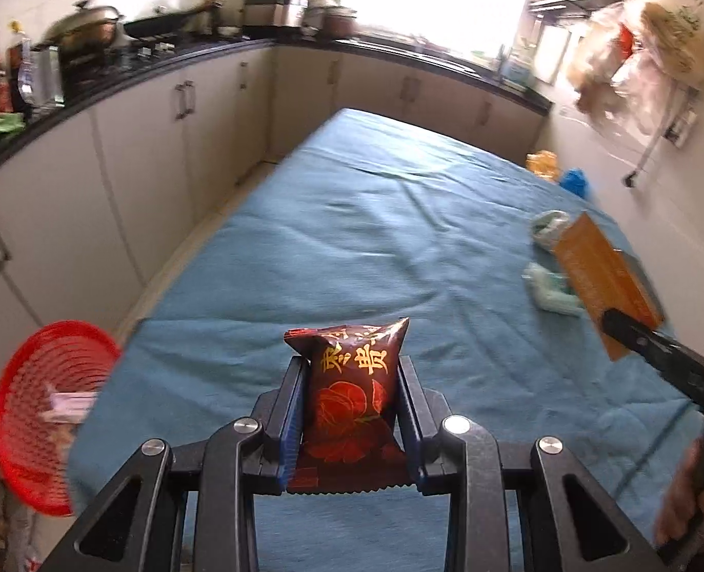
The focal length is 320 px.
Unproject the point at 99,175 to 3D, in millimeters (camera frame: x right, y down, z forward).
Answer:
(-662, -289, 590)

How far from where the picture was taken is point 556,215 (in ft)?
1.132

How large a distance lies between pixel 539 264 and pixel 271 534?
1.152ft

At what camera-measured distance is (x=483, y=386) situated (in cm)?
21.7

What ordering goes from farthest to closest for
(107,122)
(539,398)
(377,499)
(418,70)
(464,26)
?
1. (464,26)
2. (418,70)
3. (107,122)
4. (539,398)
5. (377,499)

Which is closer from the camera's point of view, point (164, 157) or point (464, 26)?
point (164, 157)

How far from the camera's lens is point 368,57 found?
4.039 feet

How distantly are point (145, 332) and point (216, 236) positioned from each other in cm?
11.1

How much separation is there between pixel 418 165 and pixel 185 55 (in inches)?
35.03

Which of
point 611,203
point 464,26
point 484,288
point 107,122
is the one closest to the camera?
point 484,288

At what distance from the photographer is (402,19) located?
1430mm

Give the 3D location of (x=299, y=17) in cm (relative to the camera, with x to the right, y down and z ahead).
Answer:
(-27.8, -142.1, 120.0)

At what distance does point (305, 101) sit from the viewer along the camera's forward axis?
1451 millimetres

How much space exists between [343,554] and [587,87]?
1.388 metres

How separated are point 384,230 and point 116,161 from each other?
805mm

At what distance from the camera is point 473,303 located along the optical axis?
0.899 feet

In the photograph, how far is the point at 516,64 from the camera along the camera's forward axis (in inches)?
52.96

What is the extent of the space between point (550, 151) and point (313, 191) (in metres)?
1.372

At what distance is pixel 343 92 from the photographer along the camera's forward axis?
1.382 meters

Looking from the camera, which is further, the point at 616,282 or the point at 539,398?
the point at 539,398

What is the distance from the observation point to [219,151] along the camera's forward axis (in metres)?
1.187

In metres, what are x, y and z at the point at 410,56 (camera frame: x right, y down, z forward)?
(0.286, -1.104, 1.208)

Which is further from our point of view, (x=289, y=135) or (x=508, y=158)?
(x=289, y=135)
